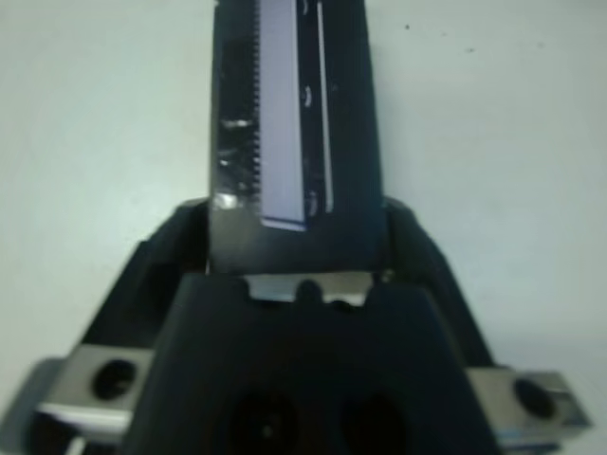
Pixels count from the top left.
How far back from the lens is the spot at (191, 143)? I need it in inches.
4.7

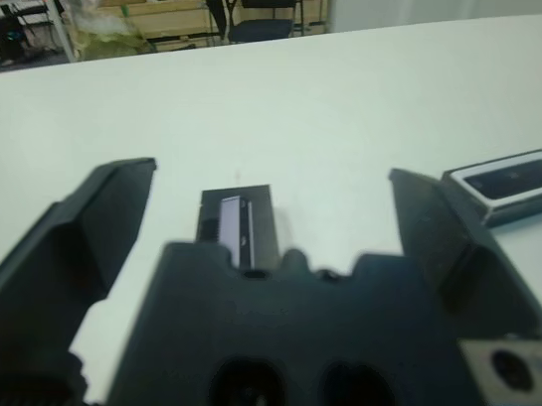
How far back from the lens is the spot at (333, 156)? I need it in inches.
11.5

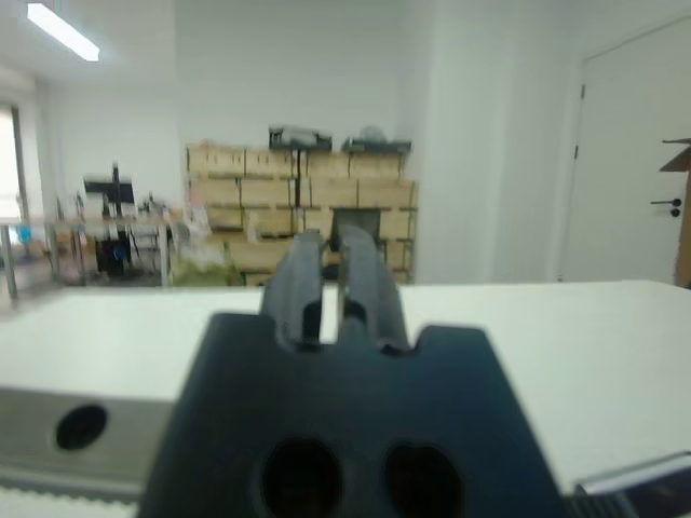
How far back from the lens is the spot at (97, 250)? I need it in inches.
134.1

